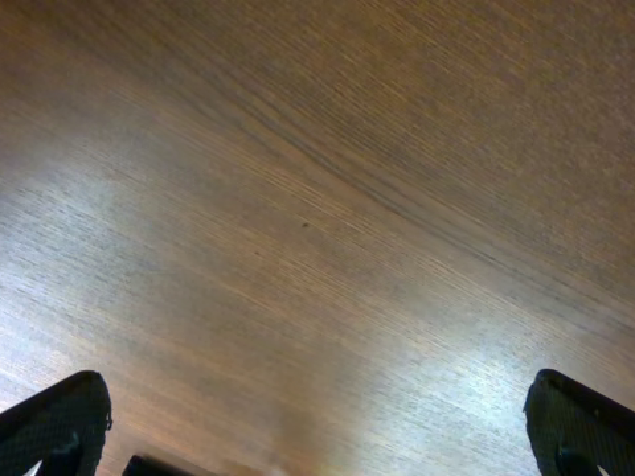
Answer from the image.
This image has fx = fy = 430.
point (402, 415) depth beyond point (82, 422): 24.7 centimeters.
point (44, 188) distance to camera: 28.3 centimeters.
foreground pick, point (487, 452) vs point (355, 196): Point (355, 196).
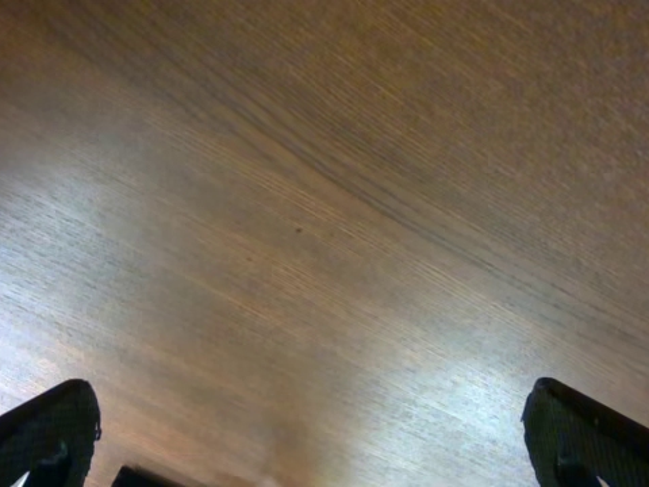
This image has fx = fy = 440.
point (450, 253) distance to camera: 26.9 centimeters.
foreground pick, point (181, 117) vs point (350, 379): Point (181, 117).
